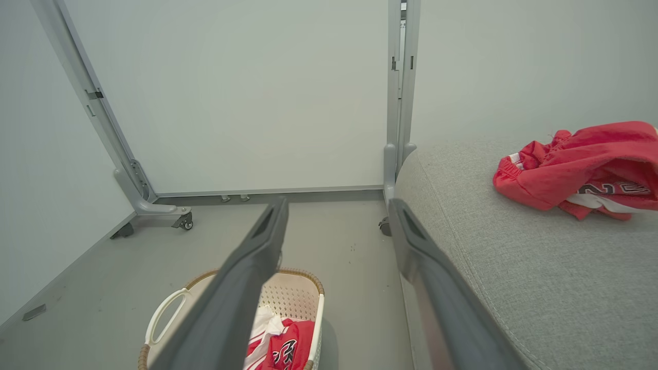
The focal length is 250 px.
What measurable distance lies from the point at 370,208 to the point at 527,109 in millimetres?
581

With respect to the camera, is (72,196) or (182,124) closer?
(72,196)

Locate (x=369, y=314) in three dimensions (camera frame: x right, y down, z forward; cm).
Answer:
(9.8, 30.1, 58.4)

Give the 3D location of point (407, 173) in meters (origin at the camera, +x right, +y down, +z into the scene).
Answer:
(0.173, -0.023, 0.542)

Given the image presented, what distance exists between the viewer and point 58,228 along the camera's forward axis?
0.677m

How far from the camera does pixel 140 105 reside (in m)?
0.853

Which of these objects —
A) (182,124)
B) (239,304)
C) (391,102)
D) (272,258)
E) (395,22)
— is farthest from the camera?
(182,124)

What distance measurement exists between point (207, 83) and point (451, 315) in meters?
0.921

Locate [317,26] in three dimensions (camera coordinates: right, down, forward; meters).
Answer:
(-0.028, -0.446, 0.701)

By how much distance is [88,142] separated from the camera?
2.483 ft

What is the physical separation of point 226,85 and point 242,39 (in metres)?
0.149

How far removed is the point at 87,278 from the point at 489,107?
54.11 inches

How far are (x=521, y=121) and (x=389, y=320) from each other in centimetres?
71.9

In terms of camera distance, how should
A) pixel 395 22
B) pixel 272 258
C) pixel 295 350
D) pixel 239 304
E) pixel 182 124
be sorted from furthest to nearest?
pixel 182 124 > pixel 395 22 > pixel 295 350 > pixel 272 258 > pixel 239 304

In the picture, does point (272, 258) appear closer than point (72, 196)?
Yes

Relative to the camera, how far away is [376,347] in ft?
1.712

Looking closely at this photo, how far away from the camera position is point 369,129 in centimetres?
83.5

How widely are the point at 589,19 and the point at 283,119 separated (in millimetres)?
899

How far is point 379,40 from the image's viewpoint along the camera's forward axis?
2.314 feet

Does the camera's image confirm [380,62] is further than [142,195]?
No

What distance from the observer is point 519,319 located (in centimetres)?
22.1

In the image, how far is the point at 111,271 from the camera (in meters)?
0.795

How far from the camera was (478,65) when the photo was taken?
0.707 m
